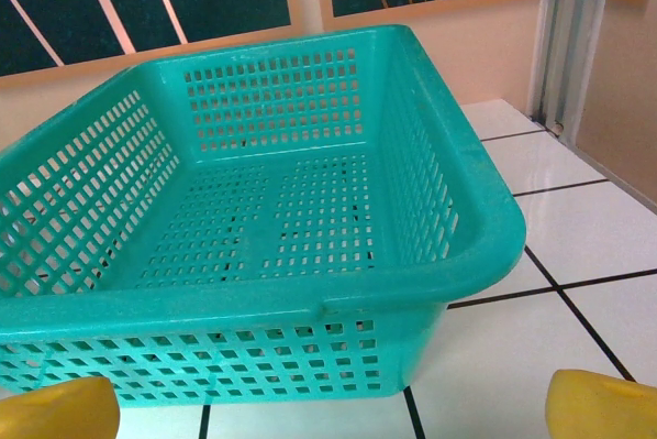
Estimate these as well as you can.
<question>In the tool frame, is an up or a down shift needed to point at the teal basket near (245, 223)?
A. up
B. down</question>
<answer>B</answer>
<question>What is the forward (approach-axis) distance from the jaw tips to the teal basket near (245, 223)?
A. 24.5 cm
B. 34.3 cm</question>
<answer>A</answer>
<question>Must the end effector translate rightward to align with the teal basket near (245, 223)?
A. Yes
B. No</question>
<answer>B</answer>
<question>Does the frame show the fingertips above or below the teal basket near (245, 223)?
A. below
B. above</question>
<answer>A</answer>
